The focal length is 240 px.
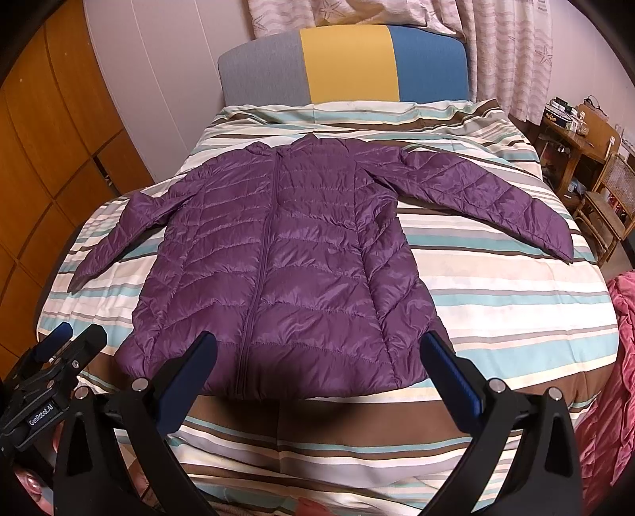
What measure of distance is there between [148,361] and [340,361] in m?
0.26

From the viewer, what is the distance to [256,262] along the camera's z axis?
1.153ft

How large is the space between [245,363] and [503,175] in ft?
2.18

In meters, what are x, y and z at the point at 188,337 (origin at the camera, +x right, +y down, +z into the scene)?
(-0.165, 0.092, 0.272)

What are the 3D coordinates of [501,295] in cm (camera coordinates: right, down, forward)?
(27.6, 4.6, 28.9)

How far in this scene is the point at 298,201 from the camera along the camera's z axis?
0.43 meters

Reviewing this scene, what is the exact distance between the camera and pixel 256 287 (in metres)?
0.32

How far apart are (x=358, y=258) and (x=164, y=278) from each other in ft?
1.02

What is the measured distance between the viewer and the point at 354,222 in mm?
394

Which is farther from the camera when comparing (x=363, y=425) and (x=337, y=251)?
(x=337, y=251)

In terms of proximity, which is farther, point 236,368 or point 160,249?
point 160,249

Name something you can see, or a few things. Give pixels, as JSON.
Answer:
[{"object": "pink cloth", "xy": [623, 337]}]

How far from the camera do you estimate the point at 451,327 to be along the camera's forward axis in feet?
0.92

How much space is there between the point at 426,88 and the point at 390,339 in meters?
1.10

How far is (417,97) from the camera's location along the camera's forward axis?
32.85 inches

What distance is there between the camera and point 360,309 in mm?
294

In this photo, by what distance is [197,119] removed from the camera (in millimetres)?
1199

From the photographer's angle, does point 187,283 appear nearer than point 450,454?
No
